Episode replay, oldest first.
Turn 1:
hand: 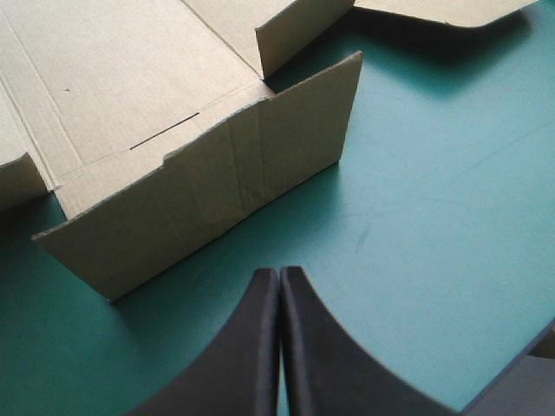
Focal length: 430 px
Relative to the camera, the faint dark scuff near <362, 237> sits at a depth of 0.280 m.
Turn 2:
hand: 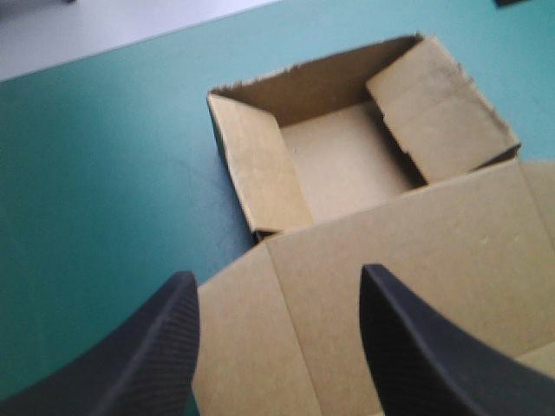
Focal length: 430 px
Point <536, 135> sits 0.571 m from the camera.
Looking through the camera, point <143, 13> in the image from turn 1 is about 0.416 m away.
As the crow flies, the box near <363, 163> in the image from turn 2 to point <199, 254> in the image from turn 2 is 0.231 m.
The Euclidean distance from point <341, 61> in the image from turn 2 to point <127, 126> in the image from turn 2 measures 0.296 m.
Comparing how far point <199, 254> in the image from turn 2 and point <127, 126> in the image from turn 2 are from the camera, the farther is point <127, 126> in the image from turn 2.
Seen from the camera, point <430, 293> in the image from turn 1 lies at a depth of 0.259 m.
